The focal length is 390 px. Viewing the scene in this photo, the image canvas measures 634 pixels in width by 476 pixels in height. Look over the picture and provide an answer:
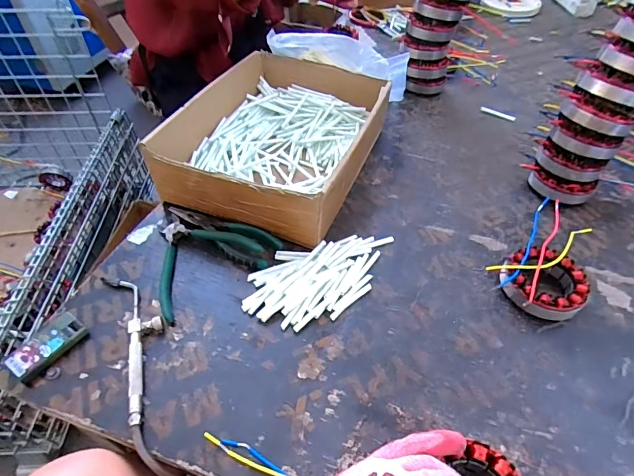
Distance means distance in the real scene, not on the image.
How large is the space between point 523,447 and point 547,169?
1.264 feet

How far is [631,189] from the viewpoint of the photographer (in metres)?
0.587

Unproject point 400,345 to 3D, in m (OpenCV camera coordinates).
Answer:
(0.086, 0.111, 0.402)

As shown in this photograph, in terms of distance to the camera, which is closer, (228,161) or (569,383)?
(569,383)

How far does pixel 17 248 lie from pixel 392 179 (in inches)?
41.52

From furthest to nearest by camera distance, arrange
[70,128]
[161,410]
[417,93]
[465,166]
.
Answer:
1. [70,128]
2. [417,93]
3. [465,166]
4. [161,410]

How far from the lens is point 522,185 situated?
58.9 centimetres

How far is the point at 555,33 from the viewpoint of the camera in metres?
0.973

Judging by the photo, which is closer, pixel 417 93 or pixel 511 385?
pixel 511 385

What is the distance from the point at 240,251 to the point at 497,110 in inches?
22.44

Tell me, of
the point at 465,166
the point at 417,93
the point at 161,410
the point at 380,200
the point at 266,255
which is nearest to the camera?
the point at 161,410

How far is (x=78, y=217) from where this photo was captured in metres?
0.839

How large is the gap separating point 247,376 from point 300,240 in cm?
17.0

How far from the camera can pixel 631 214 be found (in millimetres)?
553

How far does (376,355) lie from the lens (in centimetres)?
39.5

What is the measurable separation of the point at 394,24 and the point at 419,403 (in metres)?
0.927

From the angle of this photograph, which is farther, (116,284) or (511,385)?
(116,284)

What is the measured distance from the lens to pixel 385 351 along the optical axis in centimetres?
39.9

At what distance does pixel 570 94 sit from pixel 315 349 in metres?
0.458

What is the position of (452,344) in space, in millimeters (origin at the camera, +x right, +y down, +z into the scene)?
(140, 111, 406)

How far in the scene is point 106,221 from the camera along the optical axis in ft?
3.114

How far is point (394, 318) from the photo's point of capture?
0.424 m

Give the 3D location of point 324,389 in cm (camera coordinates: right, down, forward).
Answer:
(0.7, 14.4, 37.1)
